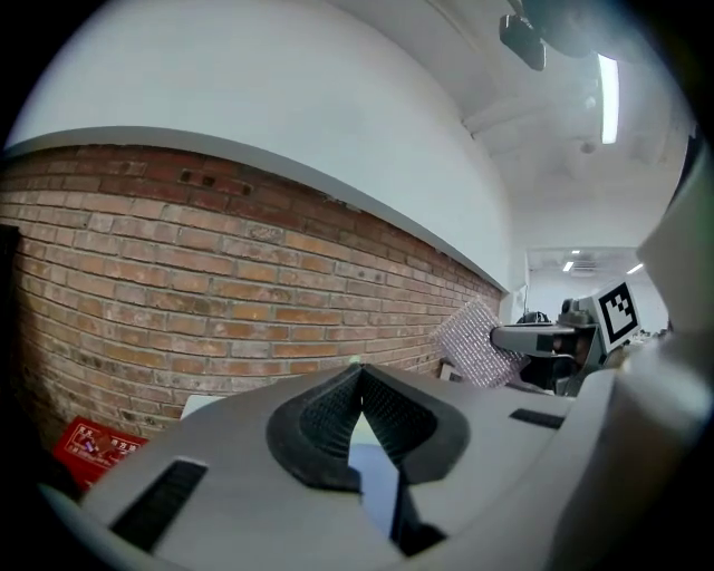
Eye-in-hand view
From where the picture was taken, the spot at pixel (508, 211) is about 76 inches away.
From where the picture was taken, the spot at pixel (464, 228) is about 34 inches away.
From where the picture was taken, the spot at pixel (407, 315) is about 32 inches away.
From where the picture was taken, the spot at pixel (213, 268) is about 15 inches away.
